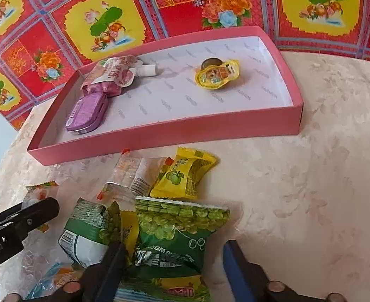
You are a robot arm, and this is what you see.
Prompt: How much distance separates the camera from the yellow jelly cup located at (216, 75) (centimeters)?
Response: The yellow jelly cup located at (216, 75) sits about 20 centimeters away.

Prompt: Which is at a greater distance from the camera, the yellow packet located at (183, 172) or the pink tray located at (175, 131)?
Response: The pink tray.

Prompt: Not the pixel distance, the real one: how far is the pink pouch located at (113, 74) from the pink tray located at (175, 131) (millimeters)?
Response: Close to 139 millimeters.

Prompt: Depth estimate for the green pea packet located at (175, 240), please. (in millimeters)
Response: 101 millimeters, roughly.

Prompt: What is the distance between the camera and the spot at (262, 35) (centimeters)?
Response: Looks like 23 centimeters.

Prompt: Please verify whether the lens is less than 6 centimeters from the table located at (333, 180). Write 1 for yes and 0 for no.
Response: 0

